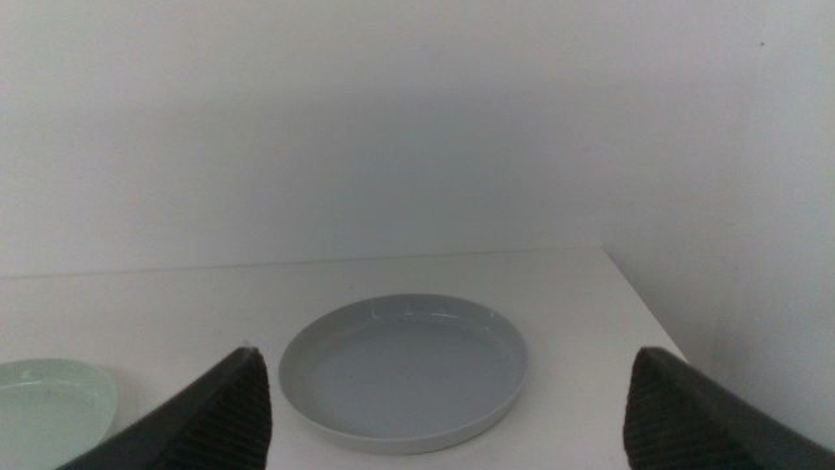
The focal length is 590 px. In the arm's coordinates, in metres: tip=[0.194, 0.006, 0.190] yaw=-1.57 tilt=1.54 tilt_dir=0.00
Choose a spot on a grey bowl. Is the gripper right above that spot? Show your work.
Grey bowl: at (406, 370)
Spot straight below the gripper: below the picture
Offset right in the picture ≈ -0.020 m
Offset up in the picture ≈ 0.288 m
Picture right, in the arm's axes = (cos(yaw), sin(yaw)) = (cos(-1.57), sin(-1.57)) = (0.001, -1.000)
Picture up, in the arm's axes = (-sin(yaw), cos(yaw)) = (1.000, 0.001)
Move = offset right × picture right + offset up × picture up = -0.020 × (0.001, -1.000) + 0.288 × (1.000, 0.001) = (0.288, 0.020) m
Target = tip + move = (0.194, 0.006) + (0.288, 0.020) = (0.482, 0.026) m
Distance to move = √(0.288² + 0.020²) = 0.289 m
Lined up (within 0.02 m)? 0.289 ≥ 0.02, so no
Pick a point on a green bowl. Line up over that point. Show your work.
Green bowl: at (47, 405)
Spot straight below the gripper: below the picture
Offset right in the picture ≈ -0.285 m
Offset up in the picture ≈ 0.258 m
Picture right, in the arm's axes = (cos(yaw), sin(yaw)) = (cos(-1.57), sin(-1.57)) = (0.001, -1.000)
Picture up, in the arm's axes = (-sin(yaw), cos(yaw)) = (1.000, 0.001)
Move = offset right × picture right + offset up × picture up = -0.285 × (0.001, -1.000) + 0.258 × (1.000, 0.001) = (0.258, 0.285) m
Target = tip + move = (0.194, 0.006) + (0.258, 0.285) = (0.452, 0.291) m
Distance to move = √(0.258² + 0.285²) = 0.384 m
Lined up before moving (within 0.02 m)? 0.384 ≥ 0.02, so no
